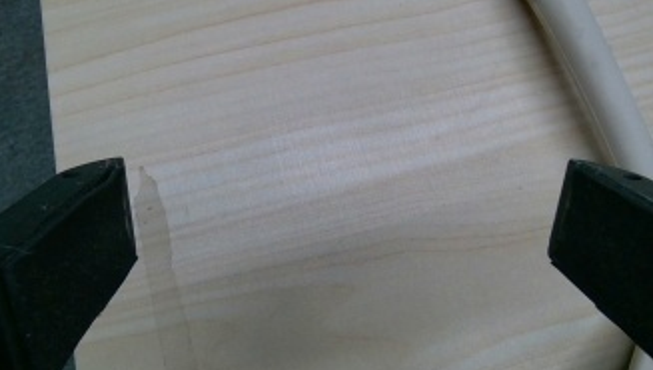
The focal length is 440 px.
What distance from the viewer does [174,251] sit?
14.4cm

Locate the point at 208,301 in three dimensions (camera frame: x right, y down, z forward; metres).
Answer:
(-0.038, 0.037, 0.139)

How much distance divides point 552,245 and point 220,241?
0.098m

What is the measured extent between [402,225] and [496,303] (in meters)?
0.038

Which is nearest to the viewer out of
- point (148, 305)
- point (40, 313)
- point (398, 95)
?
point (40, 313)

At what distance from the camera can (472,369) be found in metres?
0.135

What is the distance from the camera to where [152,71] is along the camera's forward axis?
0.164 meters

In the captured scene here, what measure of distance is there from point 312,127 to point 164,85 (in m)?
0.059

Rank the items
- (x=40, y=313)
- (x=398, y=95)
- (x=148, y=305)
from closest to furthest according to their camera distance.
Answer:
(x=40, y=313), (x=148, y=305), (x=398, y=95)

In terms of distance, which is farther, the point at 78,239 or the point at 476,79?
the point at 476,79

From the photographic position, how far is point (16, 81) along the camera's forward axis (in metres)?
0.842

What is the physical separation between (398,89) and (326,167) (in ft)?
0.136

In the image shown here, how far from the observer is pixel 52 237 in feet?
0.211

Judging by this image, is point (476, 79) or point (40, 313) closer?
point (40, 313)

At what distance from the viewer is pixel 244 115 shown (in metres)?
0.159

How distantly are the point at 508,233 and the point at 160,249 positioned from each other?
117 mm

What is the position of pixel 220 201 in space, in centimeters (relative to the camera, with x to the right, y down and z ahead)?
(-3.7, 0.5, 14.9)

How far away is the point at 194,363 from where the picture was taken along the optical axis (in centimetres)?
13.4

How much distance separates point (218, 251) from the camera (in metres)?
0.144

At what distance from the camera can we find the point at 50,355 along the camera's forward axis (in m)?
0.064

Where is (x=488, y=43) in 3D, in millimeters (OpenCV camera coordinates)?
(63, -55, 170)

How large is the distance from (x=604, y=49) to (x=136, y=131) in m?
0.166

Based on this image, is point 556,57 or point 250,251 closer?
point 250,251
